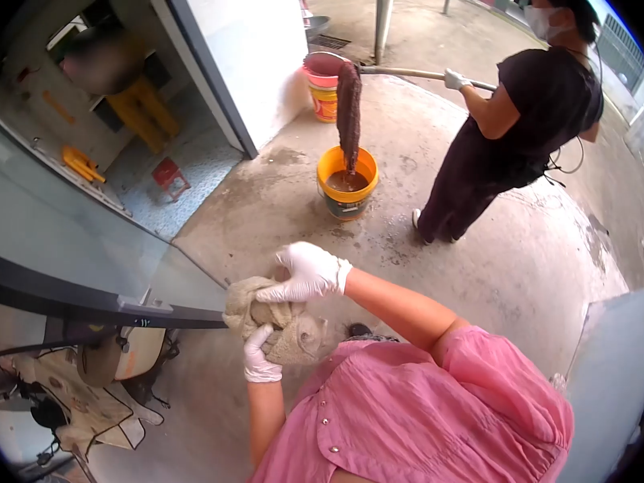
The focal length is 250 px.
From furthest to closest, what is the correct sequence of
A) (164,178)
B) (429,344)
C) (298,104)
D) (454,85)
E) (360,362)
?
(298,104)
(164,178)
(454,85)
(360,362)
(429,344)

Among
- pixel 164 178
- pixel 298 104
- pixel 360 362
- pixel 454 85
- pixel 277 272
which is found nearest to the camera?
pixel 360 362

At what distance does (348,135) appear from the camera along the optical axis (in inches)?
35.52

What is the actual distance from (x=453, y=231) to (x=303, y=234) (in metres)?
0.904

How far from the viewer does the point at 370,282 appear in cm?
32.6

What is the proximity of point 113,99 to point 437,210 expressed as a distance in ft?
7.585

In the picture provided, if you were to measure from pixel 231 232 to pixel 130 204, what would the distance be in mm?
1091

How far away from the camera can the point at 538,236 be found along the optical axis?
1.358 m

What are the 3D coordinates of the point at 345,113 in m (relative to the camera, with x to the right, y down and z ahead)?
(0.088, -0.457, 0.802)

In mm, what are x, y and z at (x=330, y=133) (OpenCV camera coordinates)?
(68, -830, 1775)

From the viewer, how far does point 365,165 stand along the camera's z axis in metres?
1.184

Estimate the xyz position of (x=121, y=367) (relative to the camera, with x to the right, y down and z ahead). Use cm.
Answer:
(-92.5, 58.5, 75.2)

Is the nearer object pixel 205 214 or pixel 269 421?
pixel 269 421

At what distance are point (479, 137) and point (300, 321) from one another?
72.5 cm

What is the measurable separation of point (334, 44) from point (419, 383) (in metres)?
3.250

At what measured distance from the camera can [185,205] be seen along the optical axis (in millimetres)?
1595

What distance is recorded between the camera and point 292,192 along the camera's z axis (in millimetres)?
1574

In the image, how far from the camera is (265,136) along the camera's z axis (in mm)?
1659

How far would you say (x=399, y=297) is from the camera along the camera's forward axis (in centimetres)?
32.0

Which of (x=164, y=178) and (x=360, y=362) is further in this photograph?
(x=164, y=178)

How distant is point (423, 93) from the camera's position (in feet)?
6.179

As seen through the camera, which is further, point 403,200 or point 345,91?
point 403,200

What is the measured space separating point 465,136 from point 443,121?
148.7 centimetres
